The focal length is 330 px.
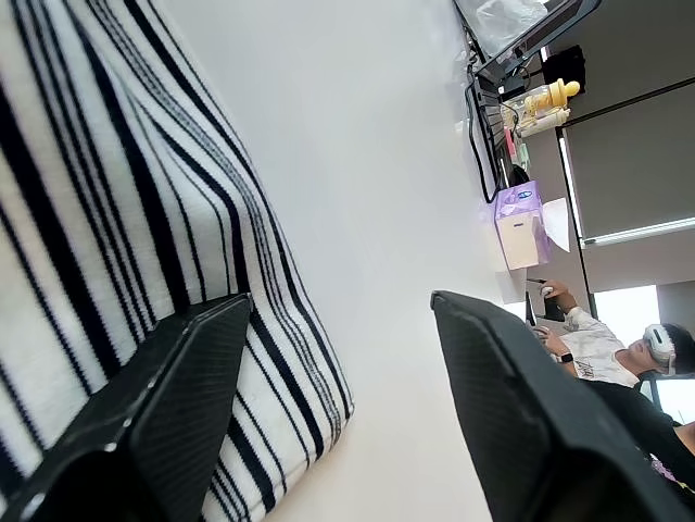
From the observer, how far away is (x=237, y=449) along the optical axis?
0.093m

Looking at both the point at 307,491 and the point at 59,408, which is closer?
the point at 59,408

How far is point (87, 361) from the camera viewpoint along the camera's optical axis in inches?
2.72

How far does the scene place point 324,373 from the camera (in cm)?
12.7

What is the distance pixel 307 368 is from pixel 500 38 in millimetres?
749

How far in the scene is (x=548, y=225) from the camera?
0.535 metres

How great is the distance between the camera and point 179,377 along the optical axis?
0.206 ft

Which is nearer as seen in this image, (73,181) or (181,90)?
(73,181)

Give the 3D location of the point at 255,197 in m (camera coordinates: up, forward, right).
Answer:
(0.028, 0.109, -0.029)

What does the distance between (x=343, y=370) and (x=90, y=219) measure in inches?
4.05

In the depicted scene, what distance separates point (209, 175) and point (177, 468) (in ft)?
0.242

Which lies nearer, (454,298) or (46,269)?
(46,269)

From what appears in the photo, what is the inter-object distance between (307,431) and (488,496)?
0.061 m

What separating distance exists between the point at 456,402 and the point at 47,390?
0.299ft

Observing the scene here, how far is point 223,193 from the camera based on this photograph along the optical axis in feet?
0.318

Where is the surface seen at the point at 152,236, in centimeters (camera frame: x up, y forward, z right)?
(1.1, 8.0, -4.7)

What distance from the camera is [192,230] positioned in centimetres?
8.7

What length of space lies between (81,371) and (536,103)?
3.684 feet

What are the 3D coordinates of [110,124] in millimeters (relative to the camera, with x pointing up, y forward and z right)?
(36, 75, -53)

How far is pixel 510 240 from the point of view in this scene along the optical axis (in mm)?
534

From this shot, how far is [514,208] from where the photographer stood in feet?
1.740
